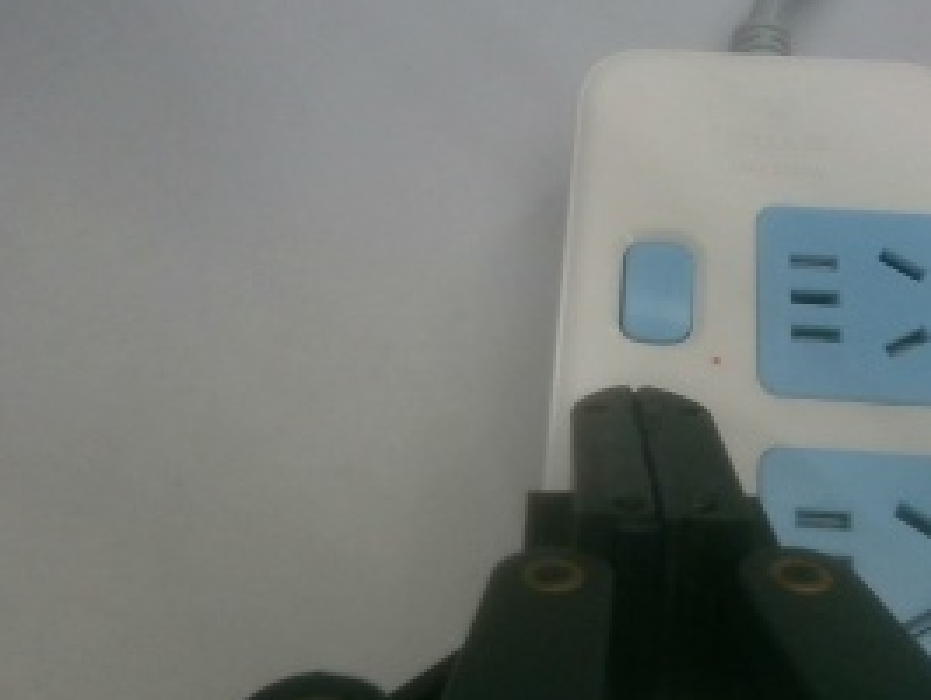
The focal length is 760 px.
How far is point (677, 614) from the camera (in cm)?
7.8
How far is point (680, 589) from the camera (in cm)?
7.7
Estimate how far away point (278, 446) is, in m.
0.145
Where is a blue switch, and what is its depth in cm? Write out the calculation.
Position in the image: (659, 292)
Edge pixels: (621, 294), (691, 294)
Apparent span = 691 − 621 = 70 px
True span ≈ 1.1 cm
Depth = focal length × true span / apparent span = 760 × 1.1 / 70 = 11.9 cm
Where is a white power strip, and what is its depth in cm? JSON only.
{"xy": [778, 141], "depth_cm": 13.3}
